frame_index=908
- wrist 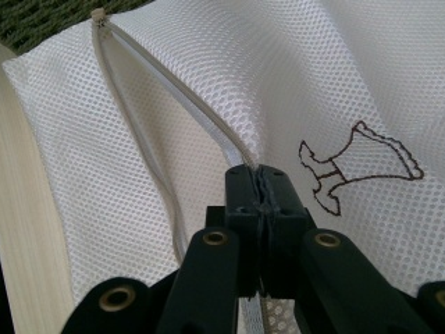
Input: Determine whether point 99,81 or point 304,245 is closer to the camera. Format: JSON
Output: {"result": "point 304,245"}
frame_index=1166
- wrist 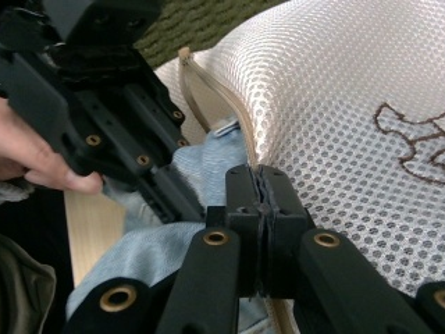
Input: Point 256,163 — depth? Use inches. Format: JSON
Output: {"result_in": 5.4}
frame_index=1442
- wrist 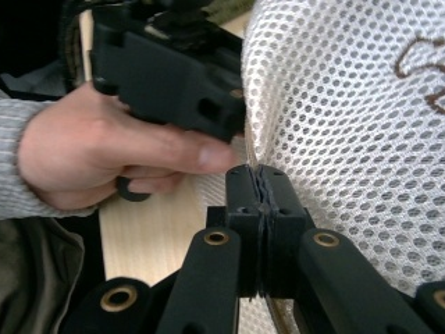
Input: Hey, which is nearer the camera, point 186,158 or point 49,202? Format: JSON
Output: {"result": "point 186,158"}
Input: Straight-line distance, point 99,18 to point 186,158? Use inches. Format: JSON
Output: {"result_in": 2.8}
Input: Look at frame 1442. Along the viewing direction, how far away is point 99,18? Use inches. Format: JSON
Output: {"result_in": 5.1}
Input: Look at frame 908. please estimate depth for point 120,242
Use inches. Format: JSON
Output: {"result_in": 6.6}
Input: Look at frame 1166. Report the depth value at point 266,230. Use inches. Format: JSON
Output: {"result_in": 3.3}
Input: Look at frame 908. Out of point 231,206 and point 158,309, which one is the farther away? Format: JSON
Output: {"result": "point 231,206"}
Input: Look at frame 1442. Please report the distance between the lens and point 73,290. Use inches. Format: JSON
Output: {"result_in": 12.9}
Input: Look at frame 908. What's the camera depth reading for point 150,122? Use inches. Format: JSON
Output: {"result_in": 7.5}
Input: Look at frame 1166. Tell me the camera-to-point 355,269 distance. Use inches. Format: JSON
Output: {"result_in": 2.4}
